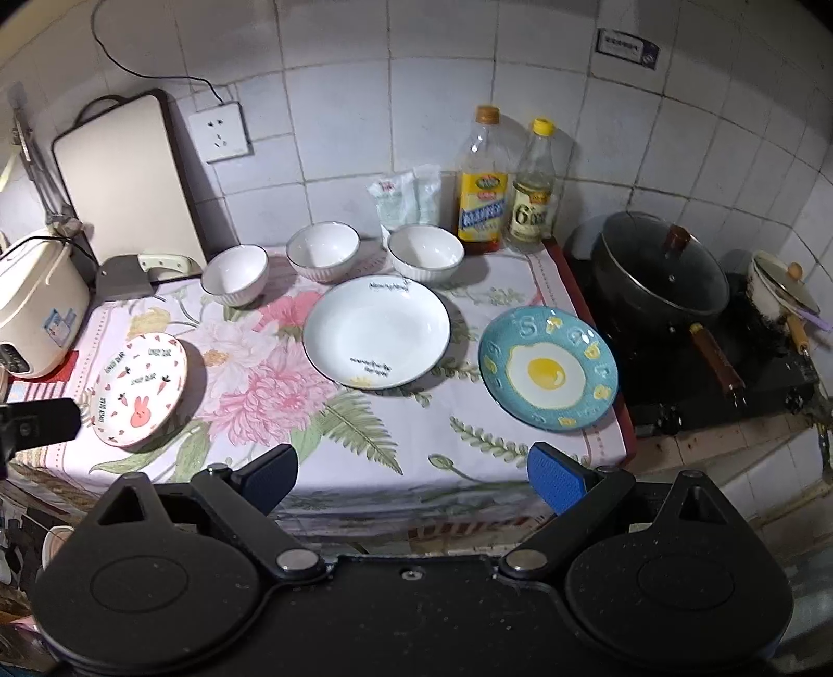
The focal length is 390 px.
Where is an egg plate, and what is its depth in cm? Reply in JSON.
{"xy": [547, 369], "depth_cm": 51.4}
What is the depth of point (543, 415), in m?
0.471
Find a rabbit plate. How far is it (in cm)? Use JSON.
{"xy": [138, 388], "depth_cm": 50.3}
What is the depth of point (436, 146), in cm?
54.9
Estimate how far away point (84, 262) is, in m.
0.585
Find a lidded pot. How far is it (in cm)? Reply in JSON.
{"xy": [660, 271], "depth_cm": 51.5}
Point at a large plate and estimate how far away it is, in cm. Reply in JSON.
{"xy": [377, 330], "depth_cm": 56.1}
